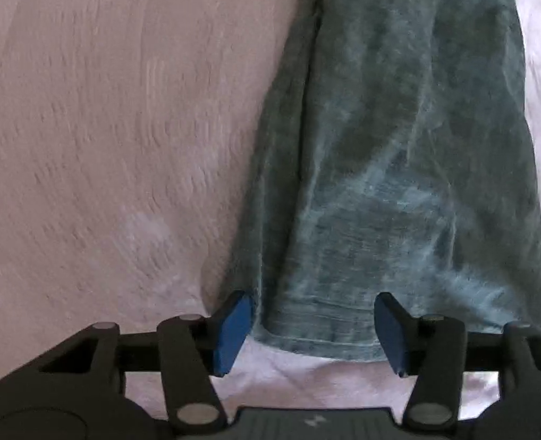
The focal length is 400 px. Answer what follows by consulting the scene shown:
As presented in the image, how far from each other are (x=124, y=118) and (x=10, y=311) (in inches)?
3.75

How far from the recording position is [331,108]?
0.193 meters

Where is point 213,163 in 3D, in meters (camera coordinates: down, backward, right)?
(-0.025, -0.175, -0.026)

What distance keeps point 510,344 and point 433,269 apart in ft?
0.510

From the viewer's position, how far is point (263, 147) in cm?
18.2

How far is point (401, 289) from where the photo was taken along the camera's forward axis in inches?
8.48

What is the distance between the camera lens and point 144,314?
0.161 metres

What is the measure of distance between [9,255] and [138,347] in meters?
0.088

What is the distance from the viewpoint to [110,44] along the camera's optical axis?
154 millimetres

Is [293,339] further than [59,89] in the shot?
Yes

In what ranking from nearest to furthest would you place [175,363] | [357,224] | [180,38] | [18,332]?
[175,363] < [18,332] < [180,38] < [357,224]

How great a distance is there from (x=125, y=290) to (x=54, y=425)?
106mm

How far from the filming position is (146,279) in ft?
0.529

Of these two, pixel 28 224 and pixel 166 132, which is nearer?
pixel 28 224

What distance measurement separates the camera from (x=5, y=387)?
6.0 centimetres

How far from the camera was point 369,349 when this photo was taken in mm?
208

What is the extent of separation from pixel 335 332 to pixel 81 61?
180 mm

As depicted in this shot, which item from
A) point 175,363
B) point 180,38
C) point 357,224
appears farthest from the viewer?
point 357,224

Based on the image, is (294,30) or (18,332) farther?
(294,30)

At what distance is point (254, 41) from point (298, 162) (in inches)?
2.61

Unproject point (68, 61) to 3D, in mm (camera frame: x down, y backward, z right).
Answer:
(-67, -146, -90)

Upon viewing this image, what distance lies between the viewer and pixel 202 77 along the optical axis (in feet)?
0.568

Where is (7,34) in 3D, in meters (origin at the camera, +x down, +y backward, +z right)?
(-0.079, -0.131, -0.119)
